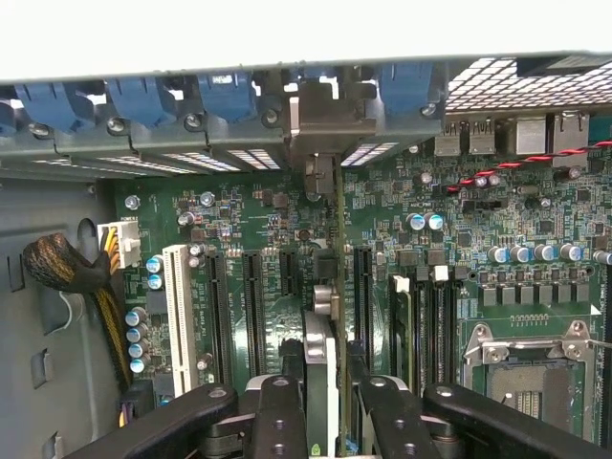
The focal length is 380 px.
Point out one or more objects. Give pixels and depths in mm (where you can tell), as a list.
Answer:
- green board (238, 220): 210 mm
- blue clips (229, 95): 84 mm
- card (324, 363)

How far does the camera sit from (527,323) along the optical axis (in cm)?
21.5

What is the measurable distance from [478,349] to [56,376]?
21.7 centimetres

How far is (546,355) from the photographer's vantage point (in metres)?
0.215

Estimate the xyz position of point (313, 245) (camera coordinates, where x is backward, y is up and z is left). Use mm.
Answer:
(-211, -6, -5)

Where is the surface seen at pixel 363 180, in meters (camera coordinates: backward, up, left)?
(-0.208, 0.030, -0.032)

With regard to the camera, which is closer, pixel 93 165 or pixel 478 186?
pixel 93 165

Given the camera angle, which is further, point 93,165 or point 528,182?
point 528,182

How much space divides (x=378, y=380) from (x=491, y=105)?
12.5 centimetres

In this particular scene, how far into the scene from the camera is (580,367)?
8.55 inches

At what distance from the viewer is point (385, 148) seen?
127 mm

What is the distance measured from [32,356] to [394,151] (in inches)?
6.57

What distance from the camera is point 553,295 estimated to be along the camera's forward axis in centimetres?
20.9

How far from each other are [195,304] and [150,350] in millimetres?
38

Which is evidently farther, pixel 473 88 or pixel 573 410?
pixel 573 410

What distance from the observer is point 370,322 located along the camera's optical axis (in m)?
0.211

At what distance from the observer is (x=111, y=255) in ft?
0.592

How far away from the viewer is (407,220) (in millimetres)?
209
